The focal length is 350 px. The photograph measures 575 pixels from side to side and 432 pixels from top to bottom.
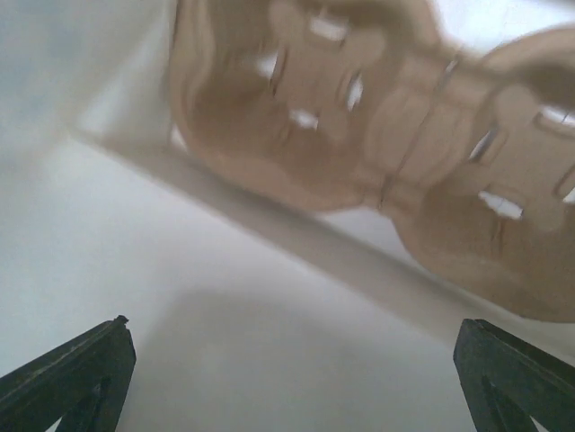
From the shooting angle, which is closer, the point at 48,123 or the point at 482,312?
the point at 482,312

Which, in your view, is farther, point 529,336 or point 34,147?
point 34,147

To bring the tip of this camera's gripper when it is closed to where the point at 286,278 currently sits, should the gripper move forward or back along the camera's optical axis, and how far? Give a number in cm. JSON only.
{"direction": "forward", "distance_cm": 10.0}

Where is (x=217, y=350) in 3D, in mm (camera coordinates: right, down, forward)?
(-35, 70, 185)

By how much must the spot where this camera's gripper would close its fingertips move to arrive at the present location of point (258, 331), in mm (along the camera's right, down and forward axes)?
(-16, 28, 92)

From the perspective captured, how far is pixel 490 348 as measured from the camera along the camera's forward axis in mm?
78

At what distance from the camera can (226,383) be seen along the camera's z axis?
181mm

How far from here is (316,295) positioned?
0.193 metres

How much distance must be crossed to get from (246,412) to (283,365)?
0.096ft

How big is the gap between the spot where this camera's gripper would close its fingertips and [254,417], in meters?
0.107

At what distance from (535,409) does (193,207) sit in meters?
0.178

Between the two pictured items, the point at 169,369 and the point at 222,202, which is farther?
the point at 222,202

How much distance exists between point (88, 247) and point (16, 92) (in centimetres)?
12.2

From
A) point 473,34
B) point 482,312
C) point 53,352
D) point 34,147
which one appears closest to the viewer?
point 53,352

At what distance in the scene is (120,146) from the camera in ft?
0.713

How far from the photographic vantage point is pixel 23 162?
0.706 ft

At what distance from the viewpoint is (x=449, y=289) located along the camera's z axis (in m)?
0.191

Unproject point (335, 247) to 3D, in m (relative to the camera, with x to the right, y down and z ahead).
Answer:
(0.029, 0.017, 0.199)

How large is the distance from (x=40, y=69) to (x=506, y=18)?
27.4 centimetres

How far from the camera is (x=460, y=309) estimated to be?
189mm

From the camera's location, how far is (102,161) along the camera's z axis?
8.46 inches

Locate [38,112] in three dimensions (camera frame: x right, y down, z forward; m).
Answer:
(-0.159, -0.068, 0.225)

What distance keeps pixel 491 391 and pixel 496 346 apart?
13 millimetres

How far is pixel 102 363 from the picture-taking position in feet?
0.269

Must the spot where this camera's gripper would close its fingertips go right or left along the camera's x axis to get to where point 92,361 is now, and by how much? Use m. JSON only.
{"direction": "left", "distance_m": 0.045}

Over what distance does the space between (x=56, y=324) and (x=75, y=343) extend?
14.0 centimetres

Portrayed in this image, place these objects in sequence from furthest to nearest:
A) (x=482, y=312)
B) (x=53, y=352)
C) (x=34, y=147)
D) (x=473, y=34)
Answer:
1. (x=34, y=147)
2. (x=482, y=312)
3. (x=473, y=34)
4. (x=53, y=352)
